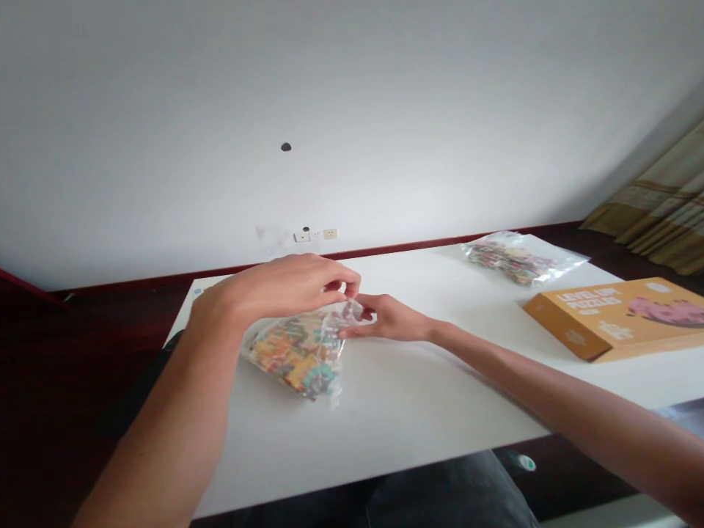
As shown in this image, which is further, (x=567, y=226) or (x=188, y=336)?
(x=567, y=226)

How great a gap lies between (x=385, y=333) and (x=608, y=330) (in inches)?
12.26

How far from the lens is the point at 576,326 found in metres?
0.354

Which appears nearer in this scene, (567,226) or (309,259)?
(309,259)

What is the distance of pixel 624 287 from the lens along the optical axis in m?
0.416

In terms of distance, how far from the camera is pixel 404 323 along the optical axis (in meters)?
0.317

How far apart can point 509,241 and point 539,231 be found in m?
1.912

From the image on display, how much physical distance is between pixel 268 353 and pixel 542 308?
17.81 inches

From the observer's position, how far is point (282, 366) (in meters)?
0.315

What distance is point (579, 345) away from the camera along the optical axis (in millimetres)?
357

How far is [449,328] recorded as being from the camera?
12.46 inches

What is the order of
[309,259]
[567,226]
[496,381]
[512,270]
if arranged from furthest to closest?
[567,226] > [512,270] > [496,381] > [309,259]

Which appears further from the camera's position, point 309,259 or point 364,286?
point 364,286

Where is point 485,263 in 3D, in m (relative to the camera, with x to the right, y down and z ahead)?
(0.304, 0.000, 0.547)

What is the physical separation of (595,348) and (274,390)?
449 millimetres

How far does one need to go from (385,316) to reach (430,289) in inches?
9.15

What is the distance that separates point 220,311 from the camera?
0.159 m

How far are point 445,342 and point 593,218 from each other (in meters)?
2.286

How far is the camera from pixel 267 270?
0.630ft

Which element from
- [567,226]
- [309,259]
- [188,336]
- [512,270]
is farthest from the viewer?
[567,226]

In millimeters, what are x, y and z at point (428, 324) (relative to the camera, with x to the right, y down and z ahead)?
(103, 108, 318)

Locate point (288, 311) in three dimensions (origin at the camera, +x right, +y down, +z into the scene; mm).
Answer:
(-55, 54, 190)

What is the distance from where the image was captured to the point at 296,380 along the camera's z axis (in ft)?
0.998
